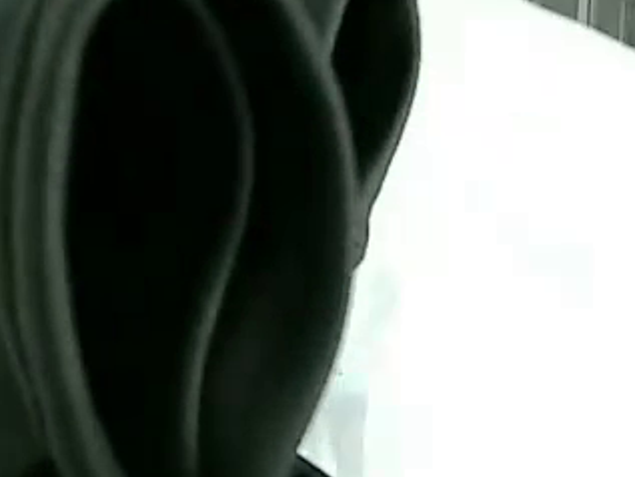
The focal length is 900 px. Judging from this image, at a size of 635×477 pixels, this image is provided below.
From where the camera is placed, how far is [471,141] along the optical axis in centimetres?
39.0

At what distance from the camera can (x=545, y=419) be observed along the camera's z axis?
1.228 feet

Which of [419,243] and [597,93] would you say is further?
[597,93]

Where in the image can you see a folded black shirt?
[71,289]

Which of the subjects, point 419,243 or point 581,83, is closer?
point 419,243

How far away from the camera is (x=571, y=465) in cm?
37.6

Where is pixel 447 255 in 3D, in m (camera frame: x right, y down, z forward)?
(0.052, 0.007, 0.370)

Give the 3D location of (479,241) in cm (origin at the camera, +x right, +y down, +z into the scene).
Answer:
(6.6, 0.2, 38.0)

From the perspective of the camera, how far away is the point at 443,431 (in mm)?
348

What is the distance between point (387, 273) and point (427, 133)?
6.5 cm

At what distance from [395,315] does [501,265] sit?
0.06 metres

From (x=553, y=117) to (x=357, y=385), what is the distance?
0.530 ft

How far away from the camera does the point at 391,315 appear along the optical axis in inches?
13.75

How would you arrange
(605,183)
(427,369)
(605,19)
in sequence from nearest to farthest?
1. (427,369)
2. (605,183)
3. (605,19)

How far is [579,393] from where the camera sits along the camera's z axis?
0.39 meters

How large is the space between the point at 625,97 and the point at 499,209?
0.10 meters

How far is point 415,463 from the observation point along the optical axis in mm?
339

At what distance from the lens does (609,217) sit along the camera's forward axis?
419 millimetres
